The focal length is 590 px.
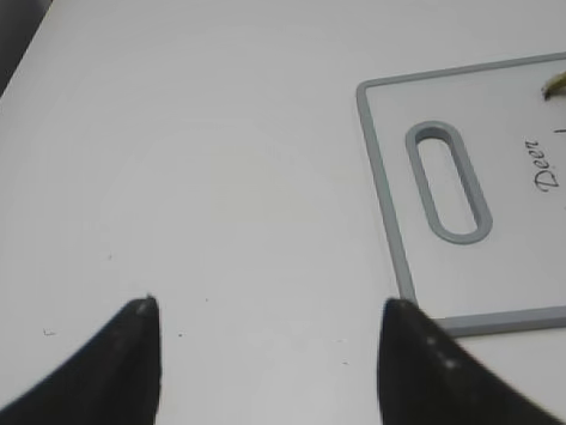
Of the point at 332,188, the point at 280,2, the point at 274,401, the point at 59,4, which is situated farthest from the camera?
the point at 59,4

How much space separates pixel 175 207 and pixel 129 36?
25.1 cm

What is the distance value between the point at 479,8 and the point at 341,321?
1.130 ft

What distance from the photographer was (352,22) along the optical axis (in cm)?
56.3

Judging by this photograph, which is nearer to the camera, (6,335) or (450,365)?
(450,365)

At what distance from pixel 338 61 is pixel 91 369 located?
0.474 metres

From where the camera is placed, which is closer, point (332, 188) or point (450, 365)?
point (450, 365)

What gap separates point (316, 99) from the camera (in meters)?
0.501

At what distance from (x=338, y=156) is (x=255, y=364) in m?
0.177

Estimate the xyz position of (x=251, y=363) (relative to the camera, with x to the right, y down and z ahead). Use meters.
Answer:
(-0.019, 0.091, 0.358)

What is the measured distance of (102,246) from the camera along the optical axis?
429mm

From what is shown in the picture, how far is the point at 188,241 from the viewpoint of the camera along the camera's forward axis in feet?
1.385

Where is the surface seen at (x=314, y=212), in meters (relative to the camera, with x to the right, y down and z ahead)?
(0.022, 0.000, 0.424)

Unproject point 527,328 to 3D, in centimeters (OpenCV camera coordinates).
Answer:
(14.1, 6.7, 35.3)

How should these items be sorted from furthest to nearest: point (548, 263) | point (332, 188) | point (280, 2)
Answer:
point (280, 2), point (332, 188), point (548, 263)

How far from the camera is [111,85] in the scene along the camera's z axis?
55.2cm

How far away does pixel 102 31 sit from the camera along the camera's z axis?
61.4 centimetres

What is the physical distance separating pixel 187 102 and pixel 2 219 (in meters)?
0.182

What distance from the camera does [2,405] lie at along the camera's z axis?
0.360 meters

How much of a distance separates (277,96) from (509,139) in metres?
0.191

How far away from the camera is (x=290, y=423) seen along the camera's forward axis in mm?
334

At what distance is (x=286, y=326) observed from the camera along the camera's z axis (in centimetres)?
37.1

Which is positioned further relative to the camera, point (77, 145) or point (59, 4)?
point (59, 4)
